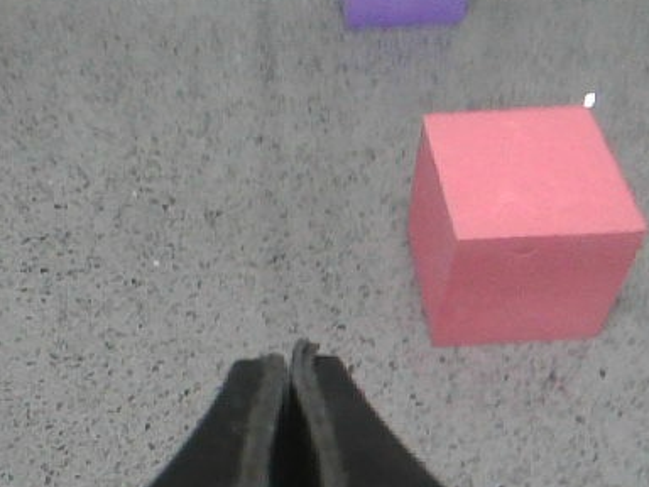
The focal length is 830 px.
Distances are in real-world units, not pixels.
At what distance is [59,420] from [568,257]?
174 millimetres

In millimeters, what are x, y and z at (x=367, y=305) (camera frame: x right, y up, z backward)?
(16, -23, -314)

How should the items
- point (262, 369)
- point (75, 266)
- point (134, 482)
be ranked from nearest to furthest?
point (262, 369), point (134, 482), point (75, 266)

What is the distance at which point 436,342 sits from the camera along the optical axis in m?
0.301

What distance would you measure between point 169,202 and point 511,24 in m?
0.212

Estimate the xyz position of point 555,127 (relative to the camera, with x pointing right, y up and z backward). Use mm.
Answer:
(79, 40, -289)

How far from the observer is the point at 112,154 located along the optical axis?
36.1 cm

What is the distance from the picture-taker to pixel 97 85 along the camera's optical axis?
1.283ft

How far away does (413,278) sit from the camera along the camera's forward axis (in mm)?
324

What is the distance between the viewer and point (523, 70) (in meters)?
0.415

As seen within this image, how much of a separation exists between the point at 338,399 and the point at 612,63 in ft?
1.211

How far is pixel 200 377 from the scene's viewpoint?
29.1cm

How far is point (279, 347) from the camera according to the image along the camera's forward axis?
299mm

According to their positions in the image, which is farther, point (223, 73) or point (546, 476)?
point (223, 73)

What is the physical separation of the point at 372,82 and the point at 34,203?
167mm

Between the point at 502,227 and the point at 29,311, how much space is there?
0.569 feet

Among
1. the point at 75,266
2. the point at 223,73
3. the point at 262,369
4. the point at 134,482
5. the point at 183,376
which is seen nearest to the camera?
the point at 262,369

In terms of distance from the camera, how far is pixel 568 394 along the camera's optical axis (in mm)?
293

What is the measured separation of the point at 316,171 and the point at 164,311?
96 millimetres

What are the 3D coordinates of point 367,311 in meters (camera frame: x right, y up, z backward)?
(0.016, -0.025, -0.312)

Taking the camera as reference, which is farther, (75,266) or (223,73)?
(223,73)

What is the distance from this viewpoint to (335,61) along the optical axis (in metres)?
0.411

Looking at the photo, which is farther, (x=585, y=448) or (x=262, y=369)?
(x=585, y=448)
